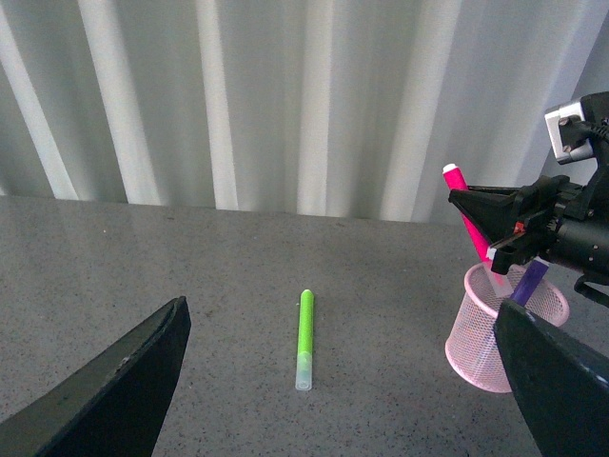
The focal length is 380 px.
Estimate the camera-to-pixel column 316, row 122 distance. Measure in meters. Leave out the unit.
0.572

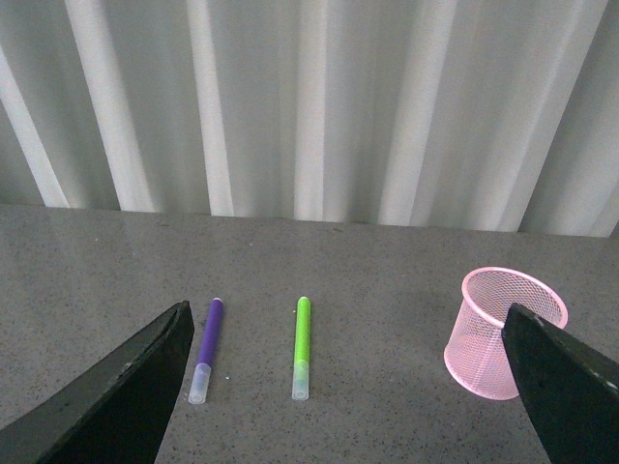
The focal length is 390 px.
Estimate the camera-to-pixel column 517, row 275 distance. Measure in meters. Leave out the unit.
0.383

